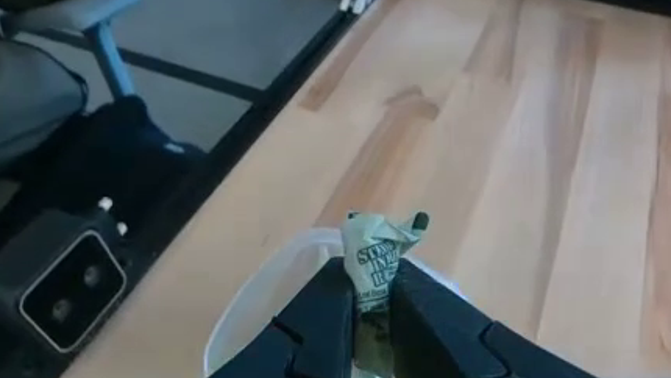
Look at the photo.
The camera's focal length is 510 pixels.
1. the camera and the spot at <253, 67> more than 100 cm apart? Yes or no?
Yes
2. Please report the distance between the lens and the spot at <397, 211>. (Unit: cm) No need to be exact.
Around 29 cm.
3. Estimate how far the spot at <330, 291> lies from the spot at <397, 211> in the physical scene. (Unit: cm) No need to be exact.
About 20 cm apart.
4. How much larger is the depth of the spot at <475, 186> than that of the spot at <330, 291> in cm? No need to be exact.
That's about 21 cm.
